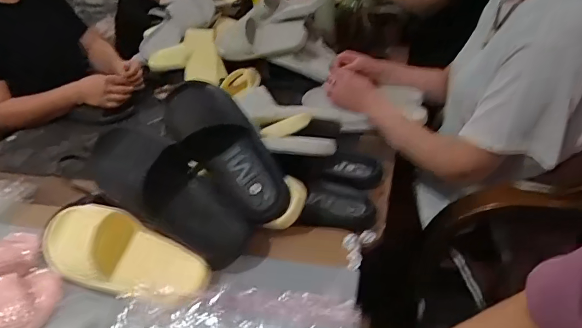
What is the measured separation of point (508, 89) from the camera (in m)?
0.745

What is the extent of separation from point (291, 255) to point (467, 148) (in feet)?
1.274

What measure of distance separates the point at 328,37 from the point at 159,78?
719 millimetres

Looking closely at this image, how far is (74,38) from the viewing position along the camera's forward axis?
1352 mm

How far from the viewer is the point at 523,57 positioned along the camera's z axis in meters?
0.719

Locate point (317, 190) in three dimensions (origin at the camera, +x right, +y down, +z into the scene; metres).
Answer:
(0.045, 0.046, 0.746)

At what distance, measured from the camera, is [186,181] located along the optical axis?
60.2 cm

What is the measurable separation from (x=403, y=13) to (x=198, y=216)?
51.21 inches

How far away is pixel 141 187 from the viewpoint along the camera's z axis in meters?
0.579

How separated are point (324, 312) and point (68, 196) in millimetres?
600

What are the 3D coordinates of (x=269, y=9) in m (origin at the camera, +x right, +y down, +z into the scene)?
(-0.062, -0.455, 1.270)

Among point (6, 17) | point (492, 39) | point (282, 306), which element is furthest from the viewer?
point (6, 17)

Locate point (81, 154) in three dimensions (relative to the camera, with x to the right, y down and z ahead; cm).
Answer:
(-47.0, -2.0, 96.9)

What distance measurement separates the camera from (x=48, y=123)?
120.7 centimetres

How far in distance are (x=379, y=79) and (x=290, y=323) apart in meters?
0.707

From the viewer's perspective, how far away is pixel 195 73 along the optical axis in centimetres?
127.3

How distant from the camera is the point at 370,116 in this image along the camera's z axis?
3.141 ft

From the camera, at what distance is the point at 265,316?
527 mm

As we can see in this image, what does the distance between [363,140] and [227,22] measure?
0.688 meters

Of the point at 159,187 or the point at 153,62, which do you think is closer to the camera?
the point at 159,187

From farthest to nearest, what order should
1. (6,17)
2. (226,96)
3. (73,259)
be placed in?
(6,17)
(226,96)
(73,259)

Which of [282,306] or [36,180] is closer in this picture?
[282,306]

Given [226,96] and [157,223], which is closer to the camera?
[157,223]
